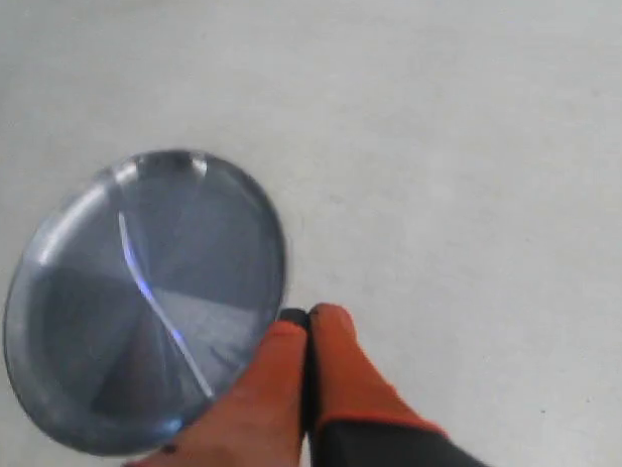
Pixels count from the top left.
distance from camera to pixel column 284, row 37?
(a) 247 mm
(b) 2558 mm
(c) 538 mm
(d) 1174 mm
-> c
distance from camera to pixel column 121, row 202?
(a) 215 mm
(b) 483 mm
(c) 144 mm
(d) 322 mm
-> b
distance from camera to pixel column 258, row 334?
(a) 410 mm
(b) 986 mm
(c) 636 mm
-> a
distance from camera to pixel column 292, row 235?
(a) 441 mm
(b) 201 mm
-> a
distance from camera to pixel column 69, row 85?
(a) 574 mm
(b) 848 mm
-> a
